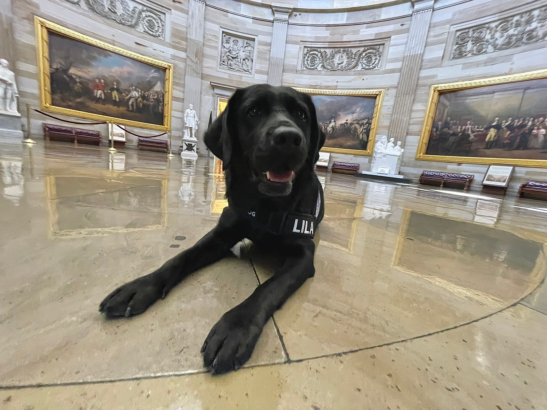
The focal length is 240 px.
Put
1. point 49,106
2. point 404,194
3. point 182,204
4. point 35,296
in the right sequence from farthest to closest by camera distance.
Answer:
point 49,106, point 404,194, point 182,204, point 35,296

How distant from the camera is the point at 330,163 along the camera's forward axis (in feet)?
46.8

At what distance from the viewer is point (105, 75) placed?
1104 centimetres

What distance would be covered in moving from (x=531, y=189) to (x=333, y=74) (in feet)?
34.5

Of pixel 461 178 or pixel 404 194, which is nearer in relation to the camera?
pixel 404 194

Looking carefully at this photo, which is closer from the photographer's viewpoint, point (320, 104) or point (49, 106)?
point (49, 106)

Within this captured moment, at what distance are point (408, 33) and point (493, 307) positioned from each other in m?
15.6

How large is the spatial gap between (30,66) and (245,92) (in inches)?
525

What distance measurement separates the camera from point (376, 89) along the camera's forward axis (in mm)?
12836

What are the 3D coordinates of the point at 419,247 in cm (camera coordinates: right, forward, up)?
(108, 176, -31)

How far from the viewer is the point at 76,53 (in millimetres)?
10305

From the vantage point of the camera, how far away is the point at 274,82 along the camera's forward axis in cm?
1438

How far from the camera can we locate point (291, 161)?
1.20 m

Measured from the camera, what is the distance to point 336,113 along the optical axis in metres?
13.8

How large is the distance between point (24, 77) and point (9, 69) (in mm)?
432

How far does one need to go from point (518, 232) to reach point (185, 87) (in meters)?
14.4

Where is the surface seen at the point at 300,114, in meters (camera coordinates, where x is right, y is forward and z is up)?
(0.17, 1.52, 0.58)

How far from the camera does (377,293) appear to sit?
106 cm

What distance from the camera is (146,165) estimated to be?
18.4ft

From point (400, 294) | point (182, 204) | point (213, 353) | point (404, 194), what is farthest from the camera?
point (404, 194)

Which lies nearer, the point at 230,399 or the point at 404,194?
the point at 230,399

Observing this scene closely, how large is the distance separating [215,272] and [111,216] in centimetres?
109

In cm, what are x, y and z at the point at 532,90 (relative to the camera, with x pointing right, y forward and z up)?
(1015, 931, 449)
